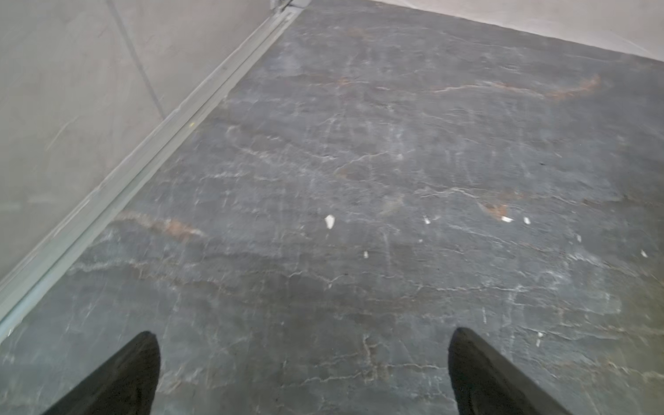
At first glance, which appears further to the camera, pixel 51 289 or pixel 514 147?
pixel 514 147

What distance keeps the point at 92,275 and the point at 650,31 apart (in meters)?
0.593

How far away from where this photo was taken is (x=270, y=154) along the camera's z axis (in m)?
0.259

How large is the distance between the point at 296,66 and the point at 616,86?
0.346 m

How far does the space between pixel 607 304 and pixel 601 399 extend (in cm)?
5.7

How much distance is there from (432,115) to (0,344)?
367mm

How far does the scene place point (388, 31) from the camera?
383 millimetres

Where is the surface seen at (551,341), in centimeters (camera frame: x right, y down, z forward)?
(12.9, 7.4, 19.6)

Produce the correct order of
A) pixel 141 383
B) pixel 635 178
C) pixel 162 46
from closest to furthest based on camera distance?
pixel 141 383 < pixel 635 178 < pixel 162 46

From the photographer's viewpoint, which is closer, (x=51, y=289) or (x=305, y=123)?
(x=51, y=289)

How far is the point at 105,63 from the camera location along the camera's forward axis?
0.242 meters

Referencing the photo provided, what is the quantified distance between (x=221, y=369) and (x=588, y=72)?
17.95 inches

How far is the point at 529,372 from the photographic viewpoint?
186mm

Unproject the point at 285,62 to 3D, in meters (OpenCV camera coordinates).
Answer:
(-0.055, -0.160, 0.335)

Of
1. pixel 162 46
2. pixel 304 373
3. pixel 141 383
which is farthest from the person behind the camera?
pixel 162 46

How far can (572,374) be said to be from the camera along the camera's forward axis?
0.187 metres

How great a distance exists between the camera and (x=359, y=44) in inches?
14.34

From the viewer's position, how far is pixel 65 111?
0.738ft

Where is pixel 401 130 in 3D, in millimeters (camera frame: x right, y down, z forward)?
(64, -69, 285)

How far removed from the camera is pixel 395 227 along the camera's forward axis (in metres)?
0.229

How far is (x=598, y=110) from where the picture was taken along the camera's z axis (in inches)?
12.50

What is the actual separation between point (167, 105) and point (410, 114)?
0.273 metres

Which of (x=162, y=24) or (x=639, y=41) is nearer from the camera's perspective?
(x=162, y=24)
